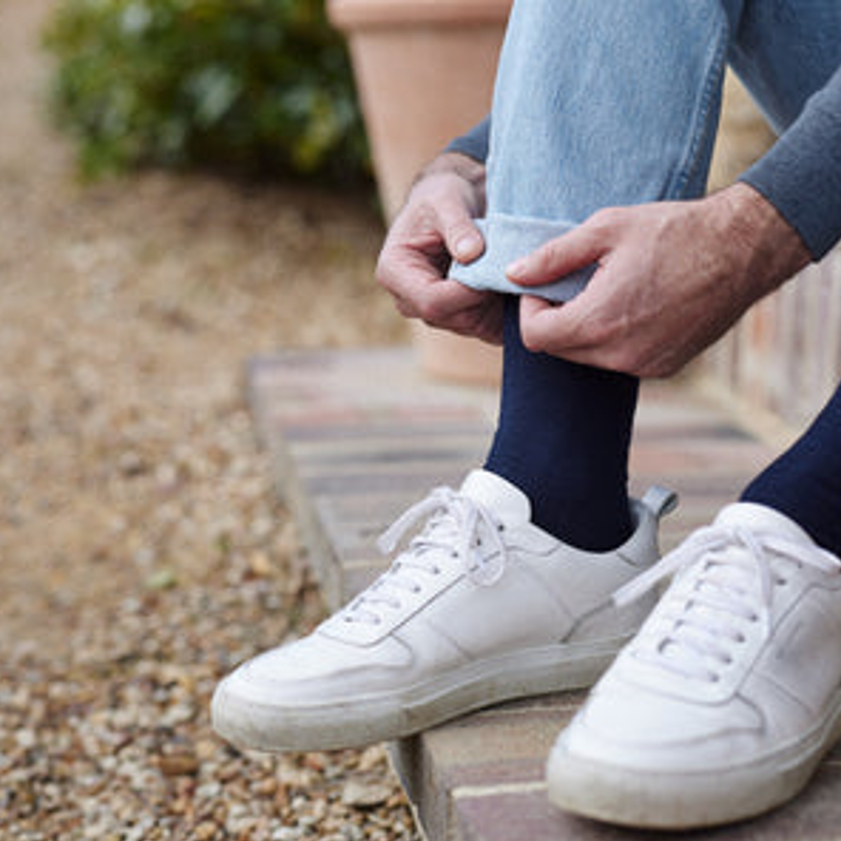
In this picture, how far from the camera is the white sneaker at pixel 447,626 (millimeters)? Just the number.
1057

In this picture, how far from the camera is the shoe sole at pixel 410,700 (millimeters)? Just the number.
1048

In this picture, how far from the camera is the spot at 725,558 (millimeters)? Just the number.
988

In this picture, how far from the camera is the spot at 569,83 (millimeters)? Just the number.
1069

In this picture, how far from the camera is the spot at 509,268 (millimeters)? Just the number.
1050

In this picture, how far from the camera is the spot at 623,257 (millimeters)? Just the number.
981

